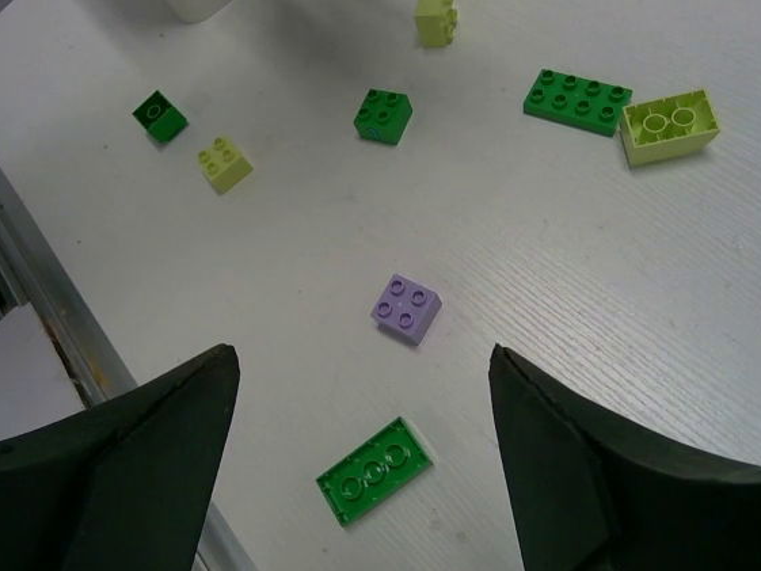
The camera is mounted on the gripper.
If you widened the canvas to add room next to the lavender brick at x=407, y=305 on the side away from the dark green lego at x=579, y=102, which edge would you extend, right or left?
left

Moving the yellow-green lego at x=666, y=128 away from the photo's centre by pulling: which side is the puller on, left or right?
right

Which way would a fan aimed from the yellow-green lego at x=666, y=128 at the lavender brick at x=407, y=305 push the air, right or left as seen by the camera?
left

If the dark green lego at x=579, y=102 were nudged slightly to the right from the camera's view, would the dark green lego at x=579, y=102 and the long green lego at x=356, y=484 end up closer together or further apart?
further apart

